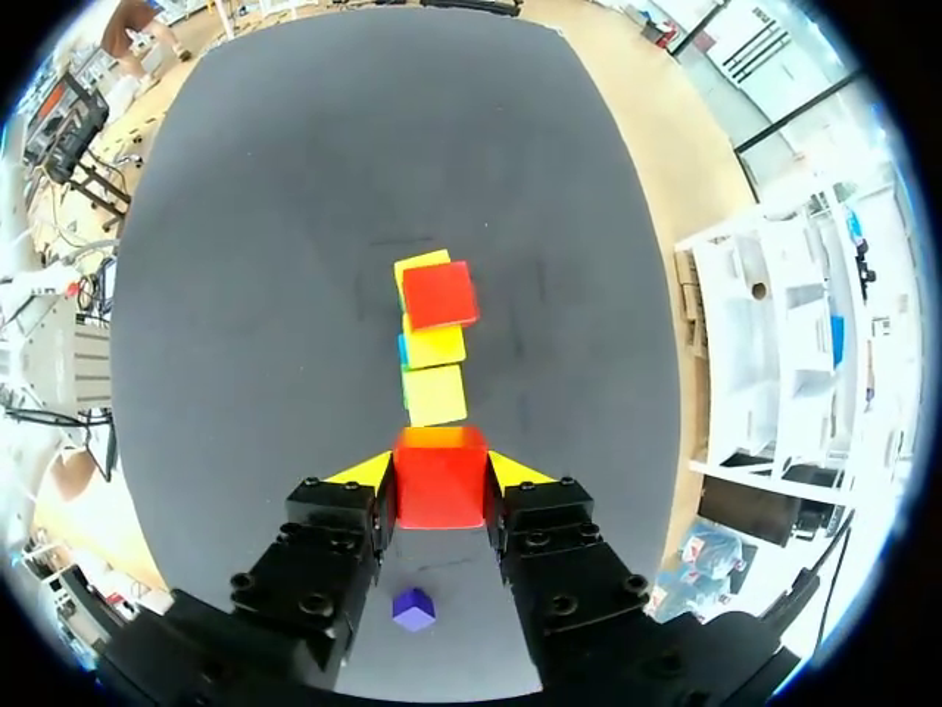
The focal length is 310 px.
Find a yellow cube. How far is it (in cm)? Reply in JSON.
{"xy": [433, 389], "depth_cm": 16.4}
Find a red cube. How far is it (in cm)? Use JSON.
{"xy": [439, 298], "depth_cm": 14.0}
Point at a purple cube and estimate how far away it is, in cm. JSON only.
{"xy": [414, 610], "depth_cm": 20.5}
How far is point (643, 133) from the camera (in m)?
1.244
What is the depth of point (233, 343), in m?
0.227
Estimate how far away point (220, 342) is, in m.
0.224
